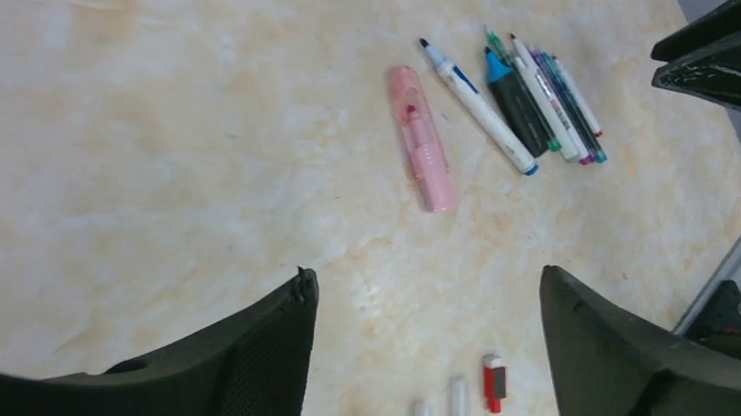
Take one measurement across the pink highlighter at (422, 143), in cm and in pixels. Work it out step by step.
Physical size ≈ 10.9 cm
Opposite edges: (397, 67), (444, 209)
Apparent size = √((444 - 397)² + (209 - 67)²) = 150 px
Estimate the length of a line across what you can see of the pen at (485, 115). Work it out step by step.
Physical size ≈ 13.8 cm
Opposite edges: (420, 38), (533, 172)
Apparent size = √((533 - 420)² + (172 - 38)²) = 175 px
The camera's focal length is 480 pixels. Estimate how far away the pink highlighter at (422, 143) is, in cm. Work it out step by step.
Depth = focal length · physical size / apparent size = 480 · 10.9 / 150 = 34.9 cm
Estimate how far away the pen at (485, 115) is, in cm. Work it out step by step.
Depth = focal length · physical size / apparent size = 480 · 13.8 / 175 = 37.9 cm
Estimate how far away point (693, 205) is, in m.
0.521
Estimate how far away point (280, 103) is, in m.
0.306
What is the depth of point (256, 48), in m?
0.303
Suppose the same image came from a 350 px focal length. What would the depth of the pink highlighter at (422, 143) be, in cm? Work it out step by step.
Depth = focal length · physical size / apparent size = 350 · 10.9 / 150 = 25.4 cm
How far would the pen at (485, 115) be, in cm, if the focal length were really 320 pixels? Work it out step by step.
Depth = focal length · physical size / apparent size = 320 · 13.8 / 175 = 25.2 cm
